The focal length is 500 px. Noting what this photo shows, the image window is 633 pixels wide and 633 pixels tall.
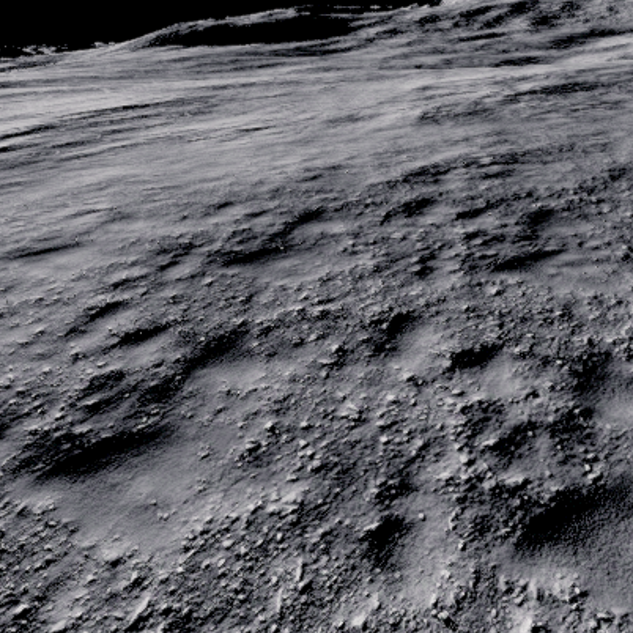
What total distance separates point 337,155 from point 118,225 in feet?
20.1

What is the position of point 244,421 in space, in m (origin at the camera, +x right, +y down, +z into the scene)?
(-0.69, 1.00, 5.09)

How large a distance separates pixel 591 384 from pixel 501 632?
262 centimetres

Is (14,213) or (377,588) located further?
(14,213)

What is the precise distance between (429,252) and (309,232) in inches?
89.1

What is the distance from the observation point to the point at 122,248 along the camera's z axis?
9145mm

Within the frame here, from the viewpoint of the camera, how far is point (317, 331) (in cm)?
622

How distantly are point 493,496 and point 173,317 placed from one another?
15.0ft

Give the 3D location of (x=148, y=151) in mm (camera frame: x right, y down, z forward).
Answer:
(-5434, -5404, 16202)

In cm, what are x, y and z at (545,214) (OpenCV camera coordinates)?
(396, -177, 842)

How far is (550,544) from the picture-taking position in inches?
146

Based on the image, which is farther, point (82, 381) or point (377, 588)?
point (82, 381)

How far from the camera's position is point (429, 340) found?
5.82 m

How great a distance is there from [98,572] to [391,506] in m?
2.24

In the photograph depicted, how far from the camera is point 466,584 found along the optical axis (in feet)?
11.6

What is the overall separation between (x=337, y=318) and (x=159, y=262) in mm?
3646

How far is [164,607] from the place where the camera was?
145 inches

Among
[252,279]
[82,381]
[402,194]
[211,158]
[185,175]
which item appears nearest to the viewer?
[82,381]

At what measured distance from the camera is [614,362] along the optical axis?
517 cm

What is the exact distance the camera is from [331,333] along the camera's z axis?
6162mm

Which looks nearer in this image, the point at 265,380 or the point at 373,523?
the point at 373,523

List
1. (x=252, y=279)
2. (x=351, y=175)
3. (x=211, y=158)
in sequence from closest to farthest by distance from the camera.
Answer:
(x=252, y=279) → (x=351, y=175) → (x=211, y=158)

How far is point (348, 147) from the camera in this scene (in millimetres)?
14075
